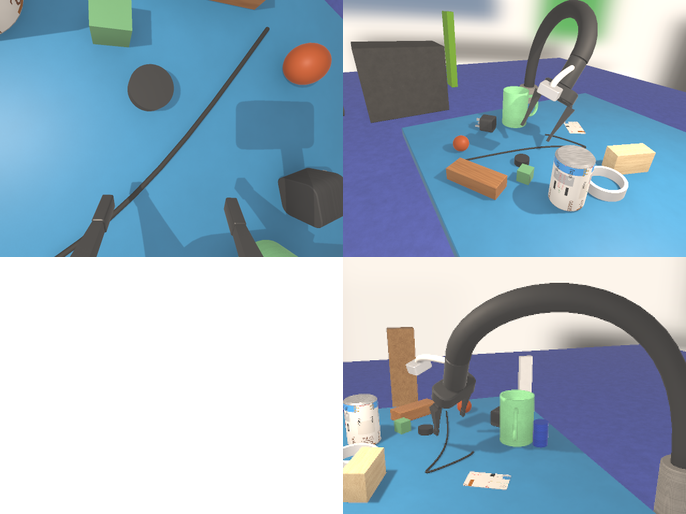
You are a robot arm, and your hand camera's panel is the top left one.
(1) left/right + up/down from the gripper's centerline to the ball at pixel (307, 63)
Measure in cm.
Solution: 13.1 to the right and 7.7 up
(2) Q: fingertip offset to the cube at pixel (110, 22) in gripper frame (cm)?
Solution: 4.3 to the left, 11.1 up and 6.1 forward
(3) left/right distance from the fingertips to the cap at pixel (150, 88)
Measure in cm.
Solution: 1.7 to the left
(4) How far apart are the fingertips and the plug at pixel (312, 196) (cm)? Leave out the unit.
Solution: 14.1
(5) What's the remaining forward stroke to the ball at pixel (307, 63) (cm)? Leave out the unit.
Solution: 10.0
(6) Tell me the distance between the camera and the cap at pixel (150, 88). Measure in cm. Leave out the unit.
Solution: 16.0
